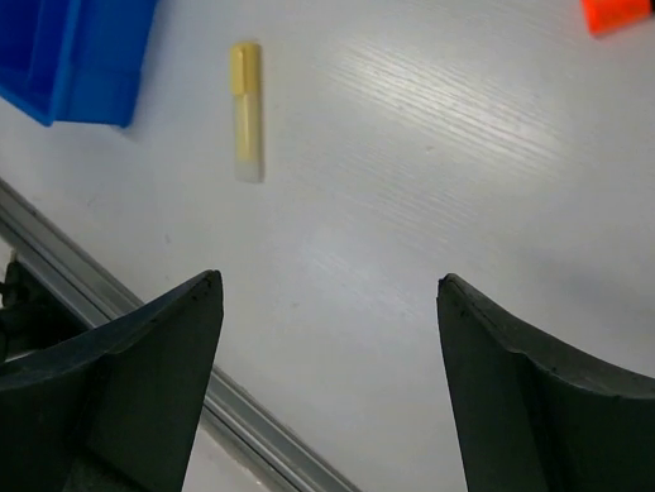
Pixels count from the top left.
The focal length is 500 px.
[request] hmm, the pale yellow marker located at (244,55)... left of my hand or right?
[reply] Left
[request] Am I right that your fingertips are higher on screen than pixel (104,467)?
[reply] Yes
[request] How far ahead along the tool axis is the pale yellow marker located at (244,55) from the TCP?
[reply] About 28.9 centimetres
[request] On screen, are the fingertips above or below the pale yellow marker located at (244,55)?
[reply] Below
